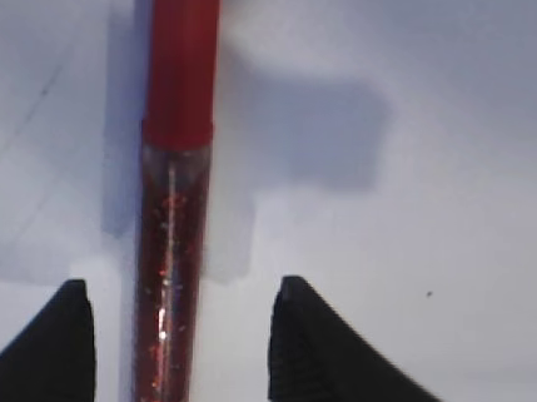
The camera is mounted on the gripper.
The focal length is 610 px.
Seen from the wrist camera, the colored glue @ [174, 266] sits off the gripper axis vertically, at 0.1 cm up.
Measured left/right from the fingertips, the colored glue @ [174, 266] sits 0.1 cm to the left.
